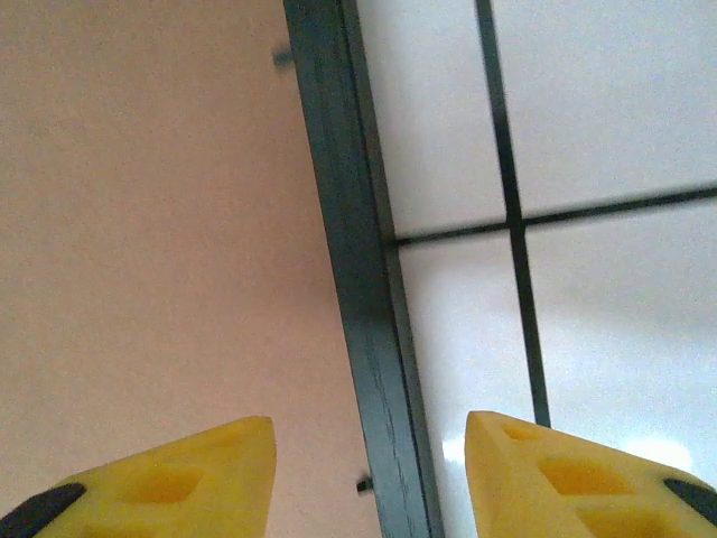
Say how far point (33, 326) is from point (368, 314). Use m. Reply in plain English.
Straight-line distance, point (33, 326) to point (368, 314): 0.150 metres.

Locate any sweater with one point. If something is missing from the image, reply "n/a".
n/a

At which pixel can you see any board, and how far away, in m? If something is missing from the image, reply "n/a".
(146, 201), 0.152 metres

